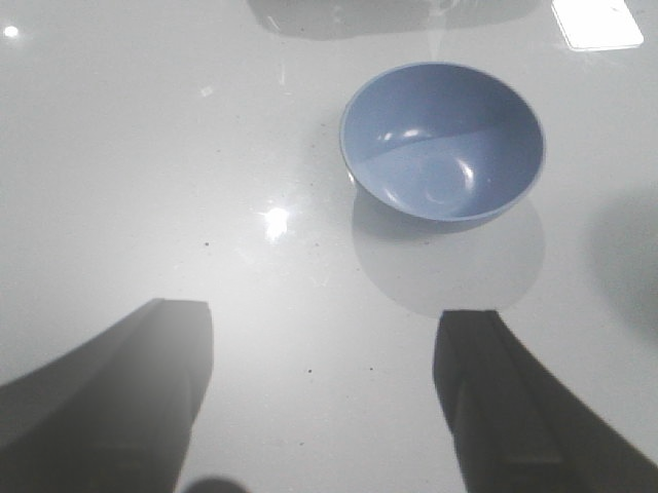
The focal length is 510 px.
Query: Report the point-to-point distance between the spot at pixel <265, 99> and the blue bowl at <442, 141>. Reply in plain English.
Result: I'd say 14.8 cm.
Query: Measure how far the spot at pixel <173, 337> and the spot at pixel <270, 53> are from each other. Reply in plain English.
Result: Roughly 38.5 cm.
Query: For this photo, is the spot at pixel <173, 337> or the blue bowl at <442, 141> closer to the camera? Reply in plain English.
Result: The spot at pixel <173, 337> is nearer.
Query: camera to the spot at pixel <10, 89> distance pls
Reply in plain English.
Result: Close to 42.4 cm.
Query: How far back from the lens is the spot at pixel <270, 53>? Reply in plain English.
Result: Approximately 44.5 cm.
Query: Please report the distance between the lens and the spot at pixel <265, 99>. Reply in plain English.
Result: I'd say 41.9 cm.
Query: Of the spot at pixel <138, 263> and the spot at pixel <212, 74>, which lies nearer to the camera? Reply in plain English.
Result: I'd say the spot at pixel <138, 263>.
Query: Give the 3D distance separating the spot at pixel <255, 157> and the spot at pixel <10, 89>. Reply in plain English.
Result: Roughly 21.9 cm.
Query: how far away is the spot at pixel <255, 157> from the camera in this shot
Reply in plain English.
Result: The depth is 39.0 cm.
